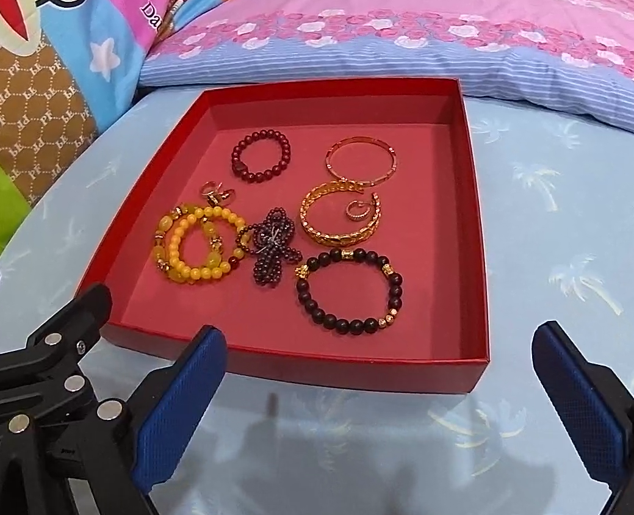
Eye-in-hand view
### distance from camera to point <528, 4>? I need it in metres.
About 0.414 m

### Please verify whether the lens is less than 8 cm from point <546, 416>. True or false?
False

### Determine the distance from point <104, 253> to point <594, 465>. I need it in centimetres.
About 27.4 cm

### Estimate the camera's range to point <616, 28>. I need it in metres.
About 0.355 m

